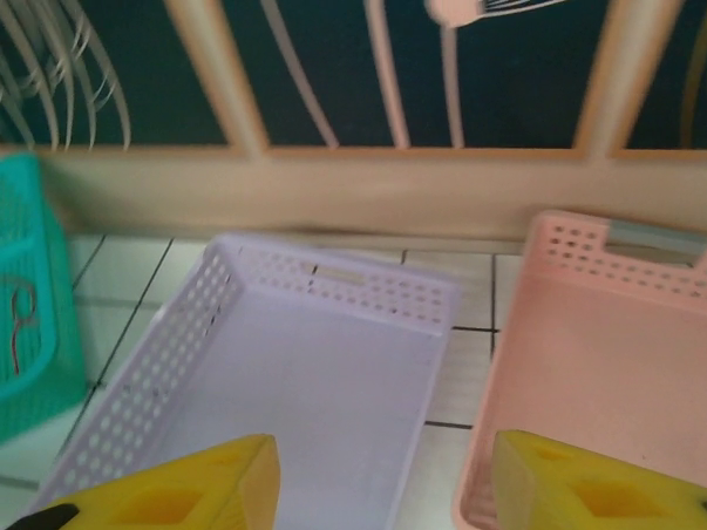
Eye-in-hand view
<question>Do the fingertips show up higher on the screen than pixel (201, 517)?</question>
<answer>yes</answer>
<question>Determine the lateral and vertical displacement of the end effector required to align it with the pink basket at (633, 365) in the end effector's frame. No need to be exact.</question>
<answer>right by 23cm, down by 18cm</answer>
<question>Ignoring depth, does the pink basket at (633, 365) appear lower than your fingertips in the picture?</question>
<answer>no</answer>
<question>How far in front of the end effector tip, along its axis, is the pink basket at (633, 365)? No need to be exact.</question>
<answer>~27cm</answer>
